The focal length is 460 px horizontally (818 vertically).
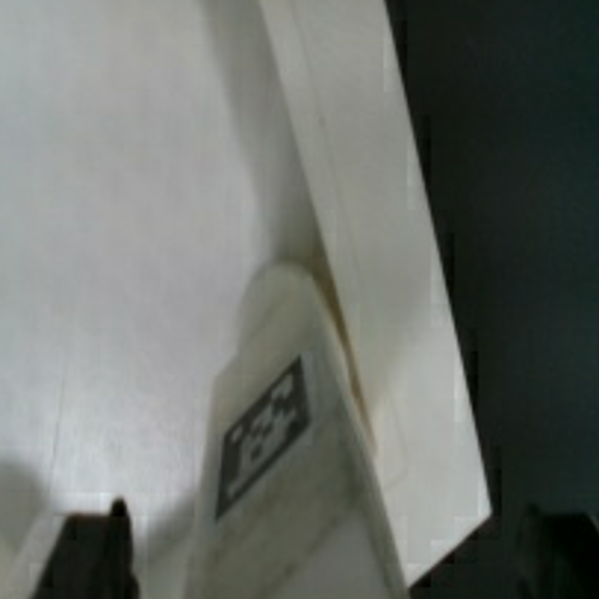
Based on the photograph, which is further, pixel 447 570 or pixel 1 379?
pixel 447 570

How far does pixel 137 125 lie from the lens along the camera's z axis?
138mm

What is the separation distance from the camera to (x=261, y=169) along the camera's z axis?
0.144m

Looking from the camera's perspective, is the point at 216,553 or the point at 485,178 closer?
the point at 216,553

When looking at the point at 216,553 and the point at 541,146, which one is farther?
the point at 541,146

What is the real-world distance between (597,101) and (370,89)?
0.086m

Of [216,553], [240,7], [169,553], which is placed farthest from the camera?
[169,553]

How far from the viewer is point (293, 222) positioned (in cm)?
14.7

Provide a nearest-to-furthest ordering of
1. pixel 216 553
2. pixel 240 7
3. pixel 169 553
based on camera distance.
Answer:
1. pixel 216 553
2. pixel 240 7
3. pixel 169 553

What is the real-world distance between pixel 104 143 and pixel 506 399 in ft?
0.464

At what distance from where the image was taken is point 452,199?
6.01 inches

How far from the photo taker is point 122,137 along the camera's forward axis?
13.8 centimetres

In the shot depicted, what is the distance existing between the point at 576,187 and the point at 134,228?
0.144 meters

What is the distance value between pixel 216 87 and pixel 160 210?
1.08 inches

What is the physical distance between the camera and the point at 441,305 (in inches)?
5.06

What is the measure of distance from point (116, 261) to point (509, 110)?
0.127m

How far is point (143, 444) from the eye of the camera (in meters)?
0.154

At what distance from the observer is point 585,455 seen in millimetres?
173

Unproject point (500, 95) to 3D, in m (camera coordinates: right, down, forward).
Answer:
(0.064, -0.036, 0.149)

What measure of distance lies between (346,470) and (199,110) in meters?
0.091

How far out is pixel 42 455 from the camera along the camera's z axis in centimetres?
15.1

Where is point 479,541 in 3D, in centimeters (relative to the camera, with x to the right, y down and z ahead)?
(6.7, 5.0, 17.4)

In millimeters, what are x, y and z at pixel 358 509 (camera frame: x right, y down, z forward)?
(8, 16, 64)
